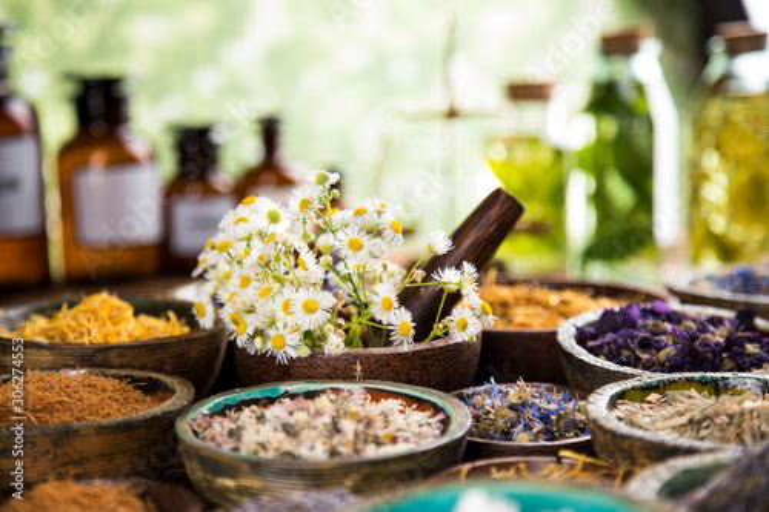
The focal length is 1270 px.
Question: How much does the dark wooden bowl seen at (x=331, y=474) measure along its longest side? Answer in a sentence.
Answer: The actual length of the dark wooden bowl seen at (x=331, y=474) is close to 115 millimetres.

Question: I'd like to know the width of the clear glass bottle seen at (x=626, y=162). Answer in a sentence.
Answer: The width of the clear glass bottle seen at (x=626, y=162) is 81 millimetres.

Question: Grasp planning: width of the amber glass bottle seen at (x=108, y=191)? Answer in a sentence.
Answer: The breadth of the amber glass bottle seen at (x=108, y=191) is about 68 millimetres.

Question: Out of the chamomile flower bouquet seen at (x=322, y=279) and the bowl of orange dried herb seen at (x=542, y=322), which one is the farther away? Answer in a sentence.
Answer: Between the bowl of orange dried herb seen at (x=542, y=322) and the chamomile flower bouquet seen at (x=322, y=279), the one that lies farther from the camera is the bowl of orange dried herb.

